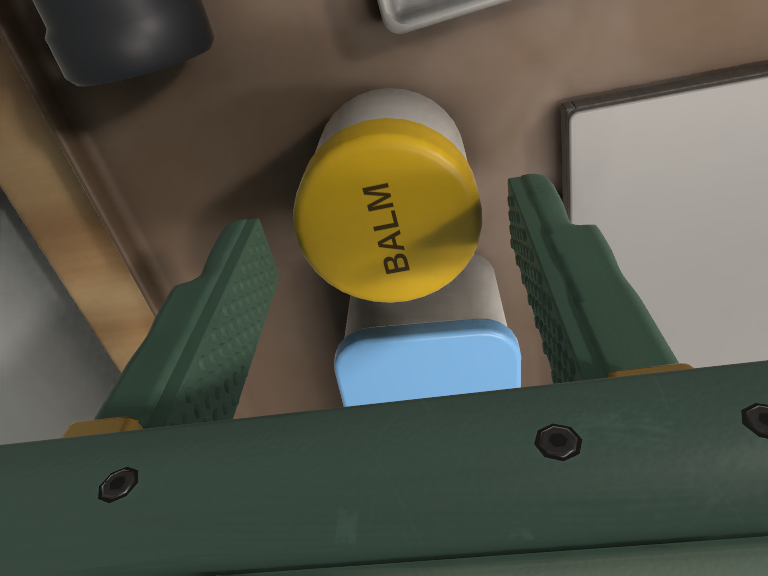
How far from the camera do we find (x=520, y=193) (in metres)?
0.13

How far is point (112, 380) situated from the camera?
27.7 centimetres

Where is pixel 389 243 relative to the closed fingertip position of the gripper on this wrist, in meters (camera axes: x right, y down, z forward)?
(0.001, 0.004, 0.000)

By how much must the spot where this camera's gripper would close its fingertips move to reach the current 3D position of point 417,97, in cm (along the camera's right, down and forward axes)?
(1.0, -4.3, 1.8)

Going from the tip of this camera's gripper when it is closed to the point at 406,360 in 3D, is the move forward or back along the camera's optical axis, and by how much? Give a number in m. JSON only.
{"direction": "forward", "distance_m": 0.023}

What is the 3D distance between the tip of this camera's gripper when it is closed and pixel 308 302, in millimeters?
83

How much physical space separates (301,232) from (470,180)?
0.05m

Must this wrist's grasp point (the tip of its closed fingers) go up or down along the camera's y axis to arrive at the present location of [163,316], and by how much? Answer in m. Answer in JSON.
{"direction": "down", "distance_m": 0.022}

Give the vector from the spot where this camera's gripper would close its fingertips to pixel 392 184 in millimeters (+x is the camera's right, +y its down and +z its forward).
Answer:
(2, -11, -10)

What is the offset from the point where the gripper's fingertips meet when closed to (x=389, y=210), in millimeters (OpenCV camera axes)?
(1, -5, -5)

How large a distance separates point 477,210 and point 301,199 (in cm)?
4.7

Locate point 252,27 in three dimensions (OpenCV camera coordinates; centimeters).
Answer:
(-4.0, -7.8, 16.6)

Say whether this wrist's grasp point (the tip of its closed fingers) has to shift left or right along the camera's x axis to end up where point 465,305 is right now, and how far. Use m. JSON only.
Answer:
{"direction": "right", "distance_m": 0.026}

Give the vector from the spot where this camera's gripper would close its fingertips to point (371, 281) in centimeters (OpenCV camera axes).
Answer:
(-0.4, 1.4, 0.8)

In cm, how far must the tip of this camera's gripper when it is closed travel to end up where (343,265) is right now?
1.6

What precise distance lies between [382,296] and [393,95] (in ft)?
0.20

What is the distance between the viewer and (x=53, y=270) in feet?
0.81

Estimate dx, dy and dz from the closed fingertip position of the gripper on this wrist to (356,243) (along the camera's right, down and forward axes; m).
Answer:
(-0.008, 0.004, 0.001)

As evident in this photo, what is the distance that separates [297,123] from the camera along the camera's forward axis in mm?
183

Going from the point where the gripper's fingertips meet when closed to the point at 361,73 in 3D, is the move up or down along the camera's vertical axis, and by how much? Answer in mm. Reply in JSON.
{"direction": "up", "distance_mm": 51}
